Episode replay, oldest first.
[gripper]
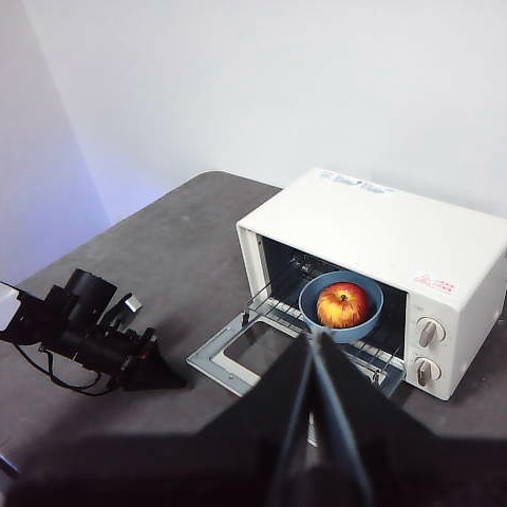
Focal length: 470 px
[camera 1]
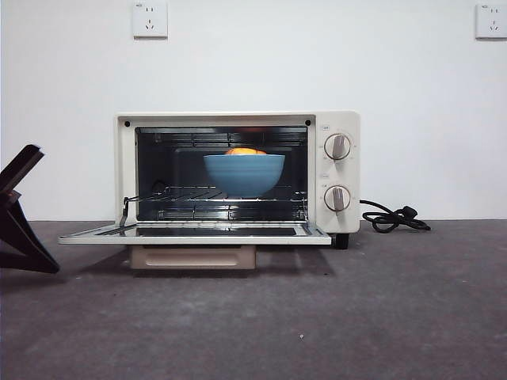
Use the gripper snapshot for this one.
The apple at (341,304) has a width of 7.1 cm.
